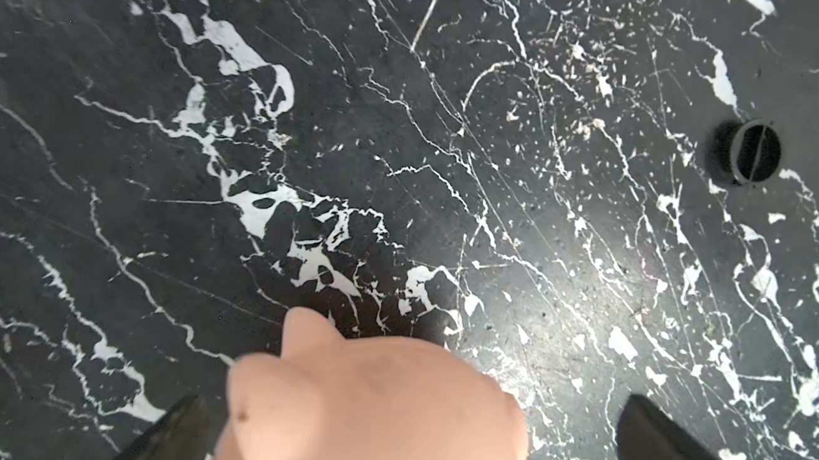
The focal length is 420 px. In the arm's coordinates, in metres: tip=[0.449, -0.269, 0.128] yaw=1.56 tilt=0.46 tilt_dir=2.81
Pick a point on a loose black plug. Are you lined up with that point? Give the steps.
Loose black plug: at (748, 152)
Spot straight below the gripper: (381, 286)
Gap right in the picture ≈ 0.197 m
Gap up in the picture ≈ 0.060 m
Picture right, in the arm's axes = (cos(yaw), sin(yaw)) = (cos(1.56), sin(1.56)) = (0.011, 1.000)
Picture up, in the arm's axes = (-sin(yaw), cos(yaw)) = (-1.000, 0.011)
Move = gap right * picture right + gap up * picture up = 0.197 * (0.011, 1.000) + 0.060 * (-1.000, 0.011) = (-0.058, 0.198) m
Goal = tip + move = (0.449, -0.269) + (-0.058, 0.198) = (0.391, -0.071) m
Length of the move = sqrt((-0.058)^2 + 0.198^2) = 0.206 m
Lined up (within 0.02 m)? 0.206 >= 0.02, so no
